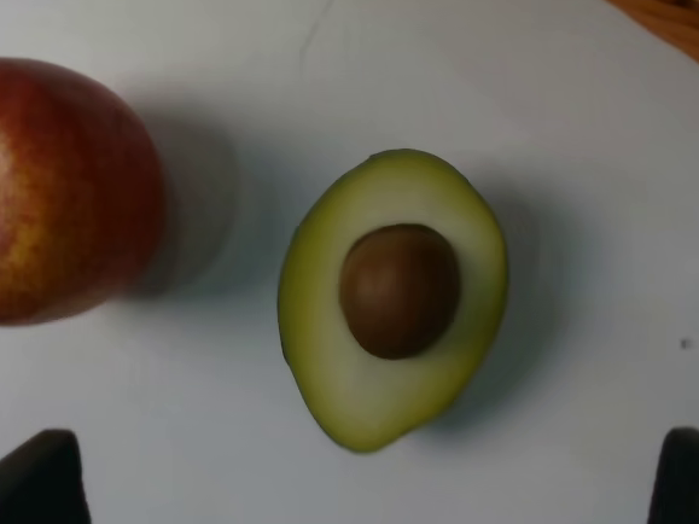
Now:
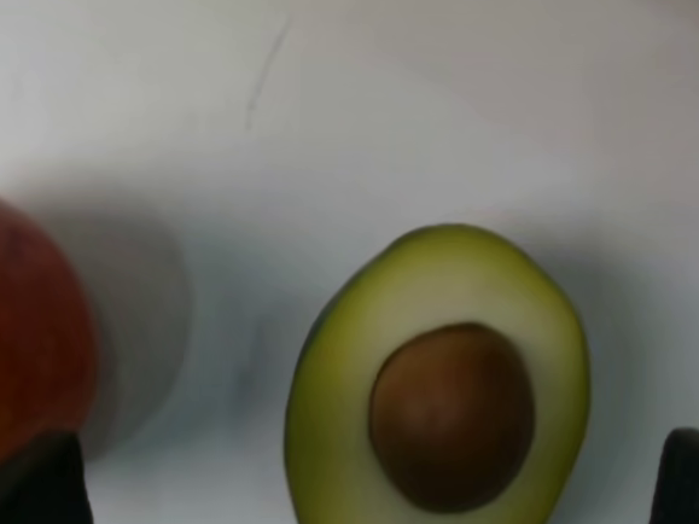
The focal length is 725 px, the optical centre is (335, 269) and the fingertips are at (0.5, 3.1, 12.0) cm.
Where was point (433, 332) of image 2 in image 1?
[390, 227]
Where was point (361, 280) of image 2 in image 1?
[343, 183]
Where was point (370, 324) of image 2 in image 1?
[346, 215]
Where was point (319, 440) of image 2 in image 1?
[302, 295]
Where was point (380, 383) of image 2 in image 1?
[349, 259]
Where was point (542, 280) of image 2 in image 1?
[477, 201]
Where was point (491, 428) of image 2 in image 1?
[419, 298]
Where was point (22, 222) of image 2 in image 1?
[125, 109]
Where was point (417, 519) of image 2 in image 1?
[365, 361]
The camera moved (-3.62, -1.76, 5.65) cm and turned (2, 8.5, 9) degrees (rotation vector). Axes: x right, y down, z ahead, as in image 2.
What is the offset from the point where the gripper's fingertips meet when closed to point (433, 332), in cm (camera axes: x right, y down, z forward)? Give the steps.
In image 1: (390, 227)
Lens distortion: small
Without the rotation = (390, 227) rotated by (-2, -8.5, -9) degrees = (277, 253)
Parallax in x = 277 − 433 = -156 px
Pixels from centre = 277 − 335 = -58 px
Depth = (focal length × move right − pixels from centre × move ahead) / parallax = (725 × (-3.62) − (-58) × 5.65) / (-156) = (-2624.5 − (-327.7)) / (-156) = -2296.8 / (-156) = 14.7 cm
Right of the camera = (x − centre x) × depth / focal length = (433 − 335) × 14.7 / 725 = 2.0 cm
Down from the camera = (y − centre y) × depth / focal length = (332 − 269) × 14.7 / 725 = 1.3 cm
From the fingertips = (right, down, depth) − fingertips = (2.0, 1.3, 14.7) − (0.5, 3.1, 12.0) = (1.5, -1.8, 2.7) cm
Would closing now pinch that exact spot? no
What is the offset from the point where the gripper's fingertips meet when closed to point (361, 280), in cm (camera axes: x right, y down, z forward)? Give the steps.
In image 1: (343, 183)
Lens distortion: small
Without the rotation = (343, 183) rotated by (-2, -8.5, -9) degrees = (224, 216)
Parallax in x = 224 − 361 = -137 px
Pixels from centre = 224 − 335 = -111 px
Depth = (focal length × move right − pixels from centre × move ahead) / parallax = (725 × (-3.62) − (-111) × 5.65) / (-137) = (-2624.5 − (-627.15)) / (-137) = -1997.35 / (-137) = 14.6 cm
Right of the camera = (x − centre x) × depth / focal length = (361 − 335) × 14.6 / 725 = 0.5 cm
Down from the camera = (y − centre y) × depth / focal length = (280 − 269) × 14.6 / 725 = 0.2 cm
From the fingertips = (right, down, depth) − fingertips = (0.5, 0.2, 14.6) − (0.5, 3.1, 12.0) = (0.0, -2.9, 2.6) cm
Would closing now pinch that exact spot? no
